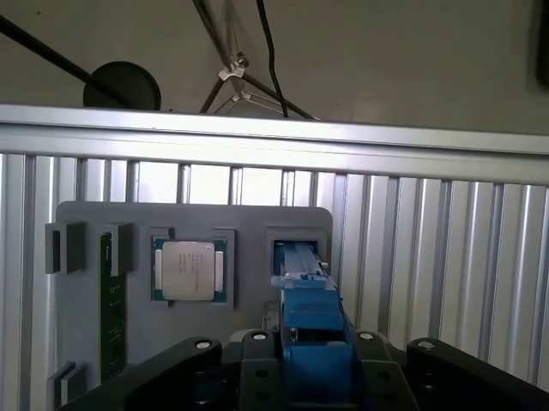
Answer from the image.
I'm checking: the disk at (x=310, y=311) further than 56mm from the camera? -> yes
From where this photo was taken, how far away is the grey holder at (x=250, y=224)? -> ~246mm
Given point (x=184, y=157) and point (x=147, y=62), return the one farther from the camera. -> point (x=147, y=62)
